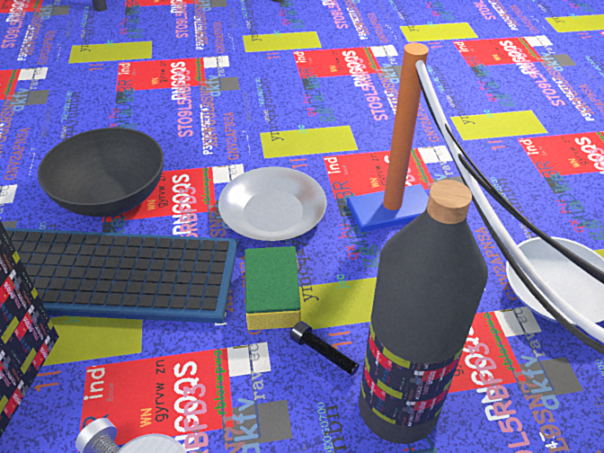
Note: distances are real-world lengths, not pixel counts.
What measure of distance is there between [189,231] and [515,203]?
1.557 ft

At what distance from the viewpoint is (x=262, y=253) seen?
0.75 m

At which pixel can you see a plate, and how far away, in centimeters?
(272, 203), 86.3 centimeters

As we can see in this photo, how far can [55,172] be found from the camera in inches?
33.88

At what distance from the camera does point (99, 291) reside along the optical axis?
73.6 cm

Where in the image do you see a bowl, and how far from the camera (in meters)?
(566, 279), 0.764 meters

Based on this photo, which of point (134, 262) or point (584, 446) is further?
point (134, 262)

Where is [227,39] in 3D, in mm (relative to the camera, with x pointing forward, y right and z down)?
(1202, -148, -373)

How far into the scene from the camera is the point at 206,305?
0.72 m

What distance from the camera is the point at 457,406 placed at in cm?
64.4

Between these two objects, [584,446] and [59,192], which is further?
[59,192]

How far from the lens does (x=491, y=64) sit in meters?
1.15

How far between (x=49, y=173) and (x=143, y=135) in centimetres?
13.9

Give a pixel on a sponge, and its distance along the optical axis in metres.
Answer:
(271, 288), 0.709 metres

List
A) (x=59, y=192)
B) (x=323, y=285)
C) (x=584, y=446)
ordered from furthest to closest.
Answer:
(x=59, y=192)
(x=323, y=285)
(x=584, y=446)

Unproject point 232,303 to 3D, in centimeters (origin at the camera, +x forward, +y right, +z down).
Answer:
(74.3, -8.6, 9.5)

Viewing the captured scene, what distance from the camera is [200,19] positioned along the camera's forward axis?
126.2 centimetres

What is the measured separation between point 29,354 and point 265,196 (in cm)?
37.3

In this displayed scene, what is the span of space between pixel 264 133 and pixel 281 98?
0.348 ft

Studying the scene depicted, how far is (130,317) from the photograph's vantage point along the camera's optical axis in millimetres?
722
